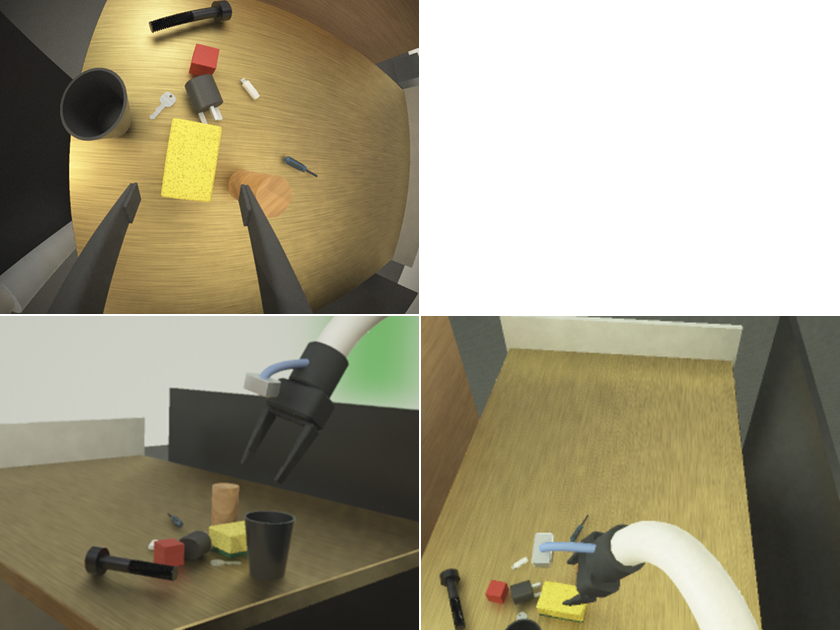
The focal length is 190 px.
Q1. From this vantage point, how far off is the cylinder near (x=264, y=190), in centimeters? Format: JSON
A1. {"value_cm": 17.7}

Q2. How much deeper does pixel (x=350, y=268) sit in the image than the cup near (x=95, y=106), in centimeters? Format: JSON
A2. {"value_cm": 14.4}

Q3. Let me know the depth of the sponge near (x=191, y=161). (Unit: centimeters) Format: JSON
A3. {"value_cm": 21.0}

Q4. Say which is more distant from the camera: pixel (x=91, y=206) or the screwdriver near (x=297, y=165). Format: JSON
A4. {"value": "screwdriver near (x=297, y=165)"}

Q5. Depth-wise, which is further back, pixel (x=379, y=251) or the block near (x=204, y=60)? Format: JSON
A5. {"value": "pixel (x=379, y=251)"}

